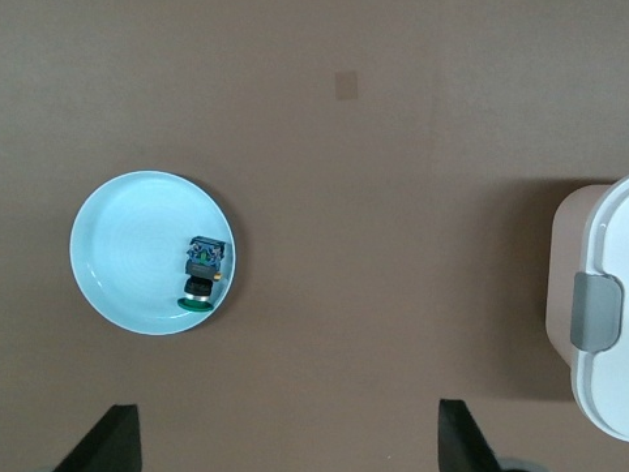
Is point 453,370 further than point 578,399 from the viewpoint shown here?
Yes

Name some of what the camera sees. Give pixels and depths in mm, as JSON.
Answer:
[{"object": "light blue plate", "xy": [137, 248], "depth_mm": 577}]

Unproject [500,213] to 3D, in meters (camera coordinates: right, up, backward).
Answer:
(0.204, 0.025, -0.549)

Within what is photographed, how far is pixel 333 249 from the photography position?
0.566 metres

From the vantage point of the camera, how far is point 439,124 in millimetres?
537

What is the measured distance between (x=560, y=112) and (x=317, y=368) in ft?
1.278

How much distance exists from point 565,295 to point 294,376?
0.307 meters

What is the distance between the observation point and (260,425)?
23.84 inches

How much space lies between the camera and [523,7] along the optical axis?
512 millimetres

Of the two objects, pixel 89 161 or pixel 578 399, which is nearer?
pixel 578 399

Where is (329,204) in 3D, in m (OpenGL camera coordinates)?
(0.017, 0.035, -0.558)

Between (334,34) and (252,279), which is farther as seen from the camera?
(252,279)

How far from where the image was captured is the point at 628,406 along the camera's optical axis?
0.417 meters

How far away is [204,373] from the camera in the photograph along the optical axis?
1.963 ft

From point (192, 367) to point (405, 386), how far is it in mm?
249

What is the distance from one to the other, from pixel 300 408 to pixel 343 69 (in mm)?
389

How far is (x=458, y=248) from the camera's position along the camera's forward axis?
1.832ft

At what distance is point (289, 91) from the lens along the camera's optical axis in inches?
21.25
